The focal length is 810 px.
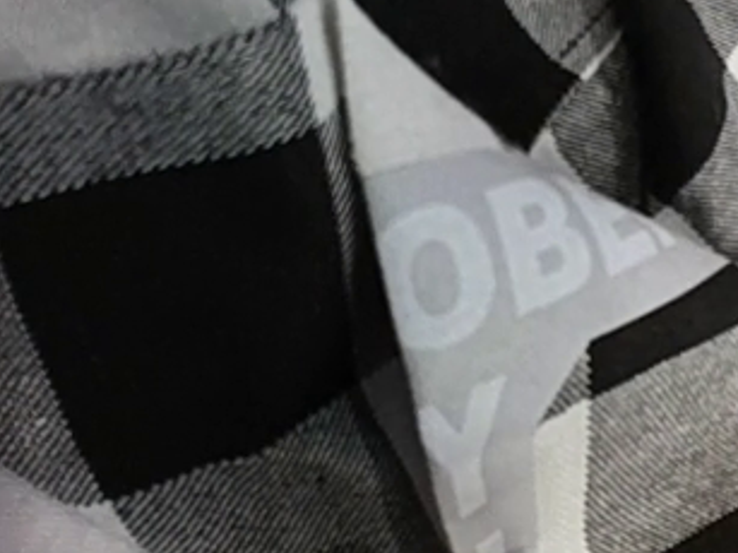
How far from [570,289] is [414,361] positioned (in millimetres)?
24

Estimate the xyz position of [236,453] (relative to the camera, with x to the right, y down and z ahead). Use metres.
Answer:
(-0.017, 0.022, 0.099)

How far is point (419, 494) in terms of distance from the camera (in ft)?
0.357

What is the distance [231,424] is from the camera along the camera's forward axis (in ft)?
0.322

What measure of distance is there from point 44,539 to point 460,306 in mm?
60

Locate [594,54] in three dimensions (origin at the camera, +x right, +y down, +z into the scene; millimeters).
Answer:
(40, -40, 137)

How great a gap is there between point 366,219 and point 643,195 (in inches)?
2.53

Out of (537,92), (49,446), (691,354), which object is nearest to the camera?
(49,446)

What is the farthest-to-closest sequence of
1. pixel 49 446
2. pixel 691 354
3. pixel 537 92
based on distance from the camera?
pixel 537 92 → pixel 691 354 → pixel 49 446

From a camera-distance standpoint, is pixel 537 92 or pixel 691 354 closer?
pixel 691 354

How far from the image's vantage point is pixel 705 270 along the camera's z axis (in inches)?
4.51

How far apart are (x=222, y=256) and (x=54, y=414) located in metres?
0.028

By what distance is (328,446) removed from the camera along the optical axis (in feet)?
0.343

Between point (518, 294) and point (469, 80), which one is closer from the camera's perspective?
point (518, 294)

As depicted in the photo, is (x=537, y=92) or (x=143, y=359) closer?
(x=143, y=359)

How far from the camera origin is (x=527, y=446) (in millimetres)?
104

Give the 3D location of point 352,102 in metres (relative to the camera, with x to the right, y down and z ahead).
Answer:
(-0.002, -0.021, 0.095)

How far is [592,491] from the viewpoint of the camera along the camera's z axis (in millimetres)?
109

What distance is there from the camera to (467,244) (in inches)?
3.94

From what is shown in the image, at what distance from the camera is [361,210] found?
9.8 cm

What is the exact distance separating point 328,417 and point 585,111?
72 mm

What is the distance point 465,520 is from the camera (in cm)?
10.1
